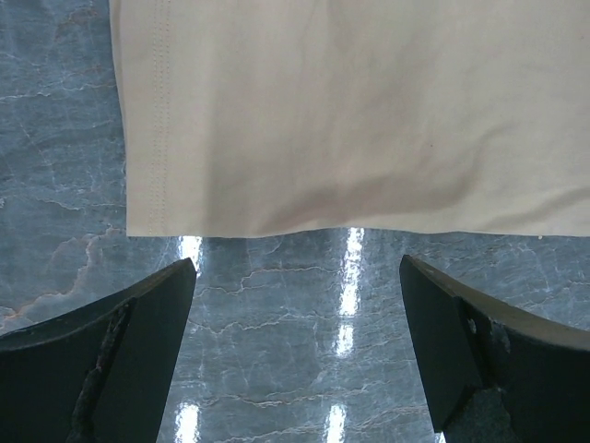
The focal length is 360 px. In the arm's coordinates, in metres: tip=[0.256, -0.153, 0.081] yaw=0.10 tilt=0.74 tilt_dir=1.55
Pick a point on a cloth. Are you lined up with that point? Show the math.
Cloth: pixel (279, 115)
Spot straight below the gripper: (284, 236)
Gap right in the image ≈ -0.003 m
Gap up in the image ≈ 0.070 m
Image right, in the arm's axes = (cos(yaw), sin(yaw)) = (cos(0.10), sin(0.10)) = (0.995, 0.100)
Image up, in the arm's axes = (-sin(yaw), cos(yaw)) = (-0.100, 0.995)
Move = gap right * image right + gap up * image up = -0.003 * (0.995, 0.100) + 0.070 * (-0.100, 0.995) = (-0.010, 0.069) m
Goal = tip + move = (0.256, -0.153) + (-0.010, 0.069) = (0.246, -0.084) m
Length of the move = sqrt((-0.010)^2 + 0.069^2) = 0.070 m
Lined up (within 0.02 m)? 0.070 >= 0.02, so no
